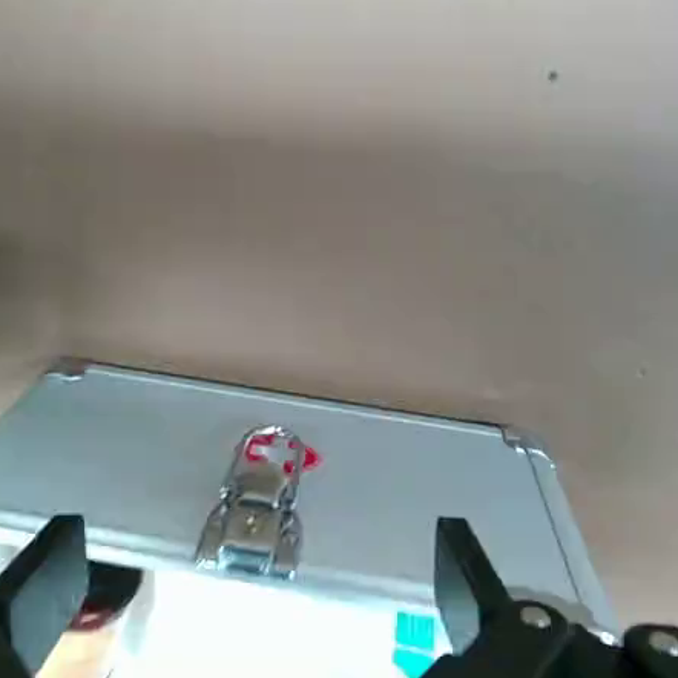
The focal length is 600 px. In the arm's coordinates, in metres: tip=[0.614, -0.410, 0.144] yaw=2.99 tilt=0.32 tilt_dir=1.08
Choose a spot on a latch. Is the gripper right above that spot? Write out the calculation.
Latch: pixel (255, 493)
Spot straight below the gripper: (315, 315)
Error right in the picture ~ -0.013 m
Error up in the picture ~ -0.029 m
Picture right, in the arm's axes = (cos(yaw), sin(yaw)) = (cos(2.99), sin(2.99)) = (-0.989, 0.151)
Picture up, in the arm's axes = (-sin(yaw), cos(yaw)) = (-0.151, -0.989)
Move = error right * picture right + error up * picture up = -0.013 * (-0.989, 0.151) + (-0.029) * (-0.151, -0.989) = (0.017, 0.027) m
Target = tip + move = (0.614, -0.410) + (0.017, 0.027) = (0.631, -0.383) m
Distance to move = sqrt(0.017**2 + 0.027**2) = 0.032 m
Lined up (within 0.02 m)? 0.032 >= 0.02, so no
